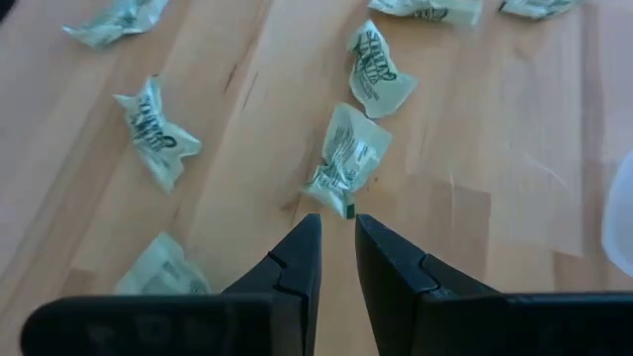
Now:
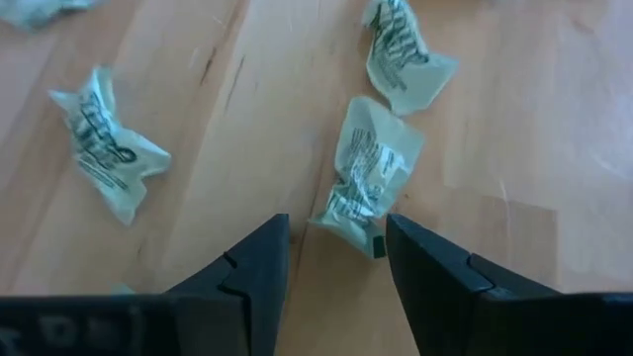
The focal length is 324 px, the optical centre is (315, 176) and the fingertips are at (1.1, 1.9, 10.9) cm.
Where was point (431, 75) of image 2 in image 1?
[398, 89]
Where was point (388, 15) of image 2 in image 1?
[366, 43]
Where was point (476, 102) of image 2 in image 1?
[433, 110]
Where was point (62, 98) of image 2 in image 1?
[125, 100]
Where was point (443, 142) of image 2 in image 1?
[406, 140]
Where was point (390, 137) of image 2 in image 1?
[364, 134]
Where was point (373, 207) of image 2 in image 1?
[348, 184]
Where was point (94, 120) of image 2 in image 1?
[148, 115]
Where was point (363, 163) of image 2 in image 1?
[342, 152]
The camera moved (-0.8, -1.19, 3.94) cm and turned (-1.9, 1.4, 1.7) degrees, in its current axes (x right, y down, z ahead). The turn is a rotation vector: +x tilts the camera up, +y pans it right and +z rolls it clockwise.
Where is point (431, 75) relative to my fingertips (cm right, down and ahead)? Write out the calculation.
Match in image 1: (398, 89)
Lens distortion: small
Corrected for the turn = (398, 89) rotated by (1.9, -1.4, -1.7) degrees = (388, 76)
Shift in x = 388 - 431 = -43 px
Pixels from centre = 388 - 315 = 73 px
Depth = (focal length · move right - pixels from centre · move ahead) / shift = (324 · (-0.8) - 73 · 3.94) / (-43) = (-259.2 - 287.62) / (-43) = -546.82 / (-43) = 12.7 cm
Right of the camera = (x - centre x) · depth / focal length = (431 - 315) · 12.7 / 324 = 4.5 cm
Down from the camera = (y - centre y) · depth / focal length = (75 - 176) · 12.7 / 324 = -4.0 cm
From the fingertips = (right, down, depth) - fingertips = (4.5, -4.0, 12.7) - (1.1, 1.9, 10.9) = (3.4, -5.9, 1.8) cm
Between the fingers? no
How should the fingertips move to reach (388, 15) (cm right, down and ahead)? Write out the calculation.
Match in image 1: (366, 43)
Lens distortion: small
Corrected for the turn = (366, 43) rotated by (1.9, -1.4, -1.7) degrees = (354, 29)
Shift in x = 354 - 388 = -34 px
Pixels from centre = 354 - 315 = 39 px
Depth = (focal length · move right - pixels from centre · move ahead) / shift = (324 · (-0.8) - 39 · 3.94) / (-34) = (-259.2 - 153.66) / (-34) = -412.86 / (-34) = 12.1 cm
Right of the camera = (x - centre x) · depth / focal length = (388 - 315) · 12.1 / 324 = 2.7 cm
Down from the camera = (y - centre y) · depth / focal length = (15 - 176) · 12.1 / 324 = -6.0 cm
From the fingertips = (right, down, depth) - fingertips = (2.7, -6.0, 12.1) - (1.1, 1.9, 10.9) = (1.6, -7.9, 1.2) cm
Between the fingers? no
